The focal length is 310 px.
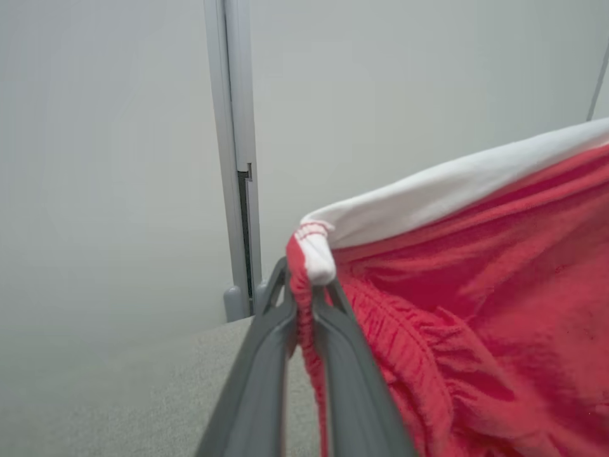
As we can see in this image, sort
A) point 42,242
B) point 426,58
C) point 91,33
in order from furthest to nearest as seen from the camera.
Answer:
1. point 426,58
2. point 42,242
3. point 91,33

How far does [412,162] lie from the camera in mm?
737

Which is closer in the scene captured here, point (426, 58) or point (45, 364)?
point (45, 364)

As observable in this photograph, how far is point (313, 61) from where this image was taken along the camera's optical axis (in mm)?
566

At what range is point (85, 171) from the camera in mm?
492

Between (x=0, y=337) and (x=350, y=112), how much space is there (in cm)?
75.3

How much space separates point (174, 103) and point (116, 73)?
0.287 ft

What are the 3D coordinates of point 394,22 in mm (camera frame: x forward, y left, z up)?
(600, -173, 394)

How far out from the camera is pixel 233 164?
58.8 centimetres

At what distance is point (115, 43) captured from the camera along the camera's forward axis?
454 mm

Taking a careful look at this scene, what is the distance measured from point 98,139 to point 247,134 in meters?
0.23

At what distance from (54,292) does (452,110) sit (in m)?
0.89

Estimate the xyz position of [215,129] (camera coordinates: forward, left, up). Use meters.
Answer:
(0.553, 0.155, 0.172)

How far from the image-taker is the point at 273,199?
62.9 centimetres

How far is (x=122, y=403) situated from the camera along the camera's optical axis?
0.26 meters

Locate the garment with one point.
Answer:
(508, 286)

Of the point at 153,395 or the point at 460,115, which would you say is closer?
the point at 153,395

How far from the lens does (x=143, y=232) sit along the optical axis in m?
0.56
